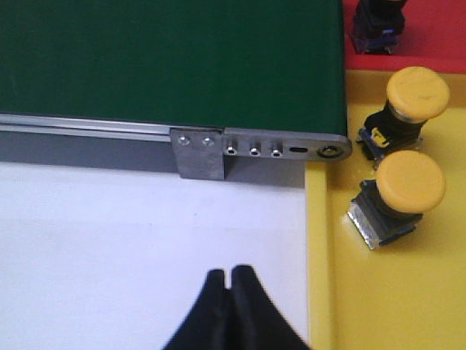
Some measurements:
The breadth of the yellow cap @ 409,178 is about 0.037 m.
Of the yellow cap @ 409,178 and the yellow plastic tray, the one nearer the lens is the yellow cap.
